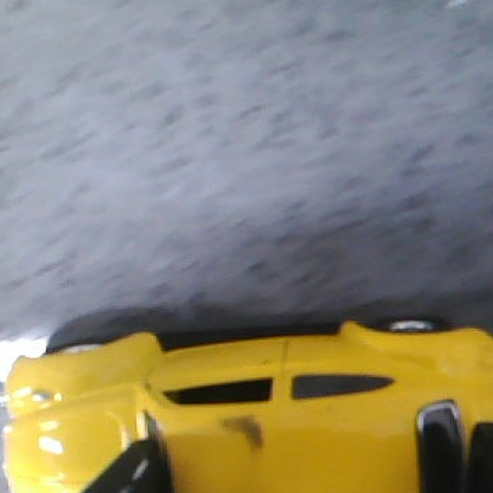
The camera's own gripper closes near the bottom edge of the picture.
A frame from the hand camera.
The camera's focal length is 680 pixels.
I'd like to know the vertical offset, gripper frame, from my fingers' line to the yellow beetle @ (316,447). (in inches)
up by 0.4 inches
